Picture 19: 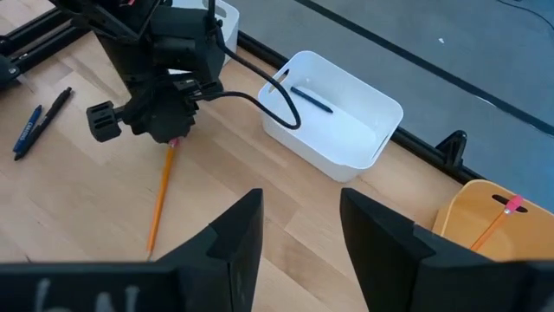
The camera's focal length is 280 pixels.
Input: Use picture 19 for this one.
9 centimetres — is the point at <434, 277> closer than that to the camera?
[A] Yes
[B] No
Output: [A]
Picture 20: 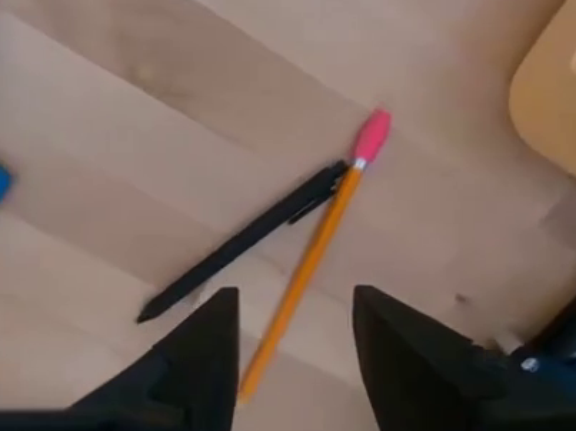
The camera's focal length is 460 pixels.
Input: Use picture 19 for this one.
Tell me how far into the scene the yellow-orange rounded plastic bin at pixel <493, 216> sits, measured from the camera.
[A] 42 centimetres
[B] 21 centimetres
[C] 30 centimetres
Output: [A]
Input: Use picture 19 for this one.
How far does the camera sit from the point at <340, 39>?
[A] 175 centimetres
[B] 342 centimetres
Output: [A]
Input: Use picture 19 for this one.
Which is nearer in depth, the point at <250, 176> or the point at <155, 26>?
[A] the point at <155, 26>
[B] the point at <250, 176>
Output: [A]
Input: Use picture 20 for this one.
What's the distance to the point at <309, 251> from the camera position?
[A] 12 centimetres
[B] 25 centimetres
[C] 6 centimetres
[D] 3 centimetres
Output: [B]
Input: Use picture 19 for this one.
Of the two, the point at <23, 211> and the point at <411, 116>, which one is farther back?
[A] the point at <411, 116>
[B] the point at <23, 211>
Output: [A]
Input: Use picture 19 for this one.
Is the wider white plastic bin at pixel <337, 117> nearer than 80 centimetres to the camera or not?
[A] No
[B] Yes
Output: [B]
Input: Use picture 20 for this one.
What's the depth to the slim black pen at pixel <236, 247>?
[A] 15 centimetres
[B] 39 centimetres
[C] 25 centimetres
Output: [C]
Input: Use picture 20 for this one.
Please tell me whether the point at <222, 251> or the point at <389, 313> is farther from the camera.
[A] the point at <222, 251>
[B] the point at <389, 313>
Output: [A]
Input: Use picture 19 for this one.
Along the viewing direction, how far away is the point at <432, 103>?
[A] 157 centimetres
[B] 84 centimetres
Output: [A]
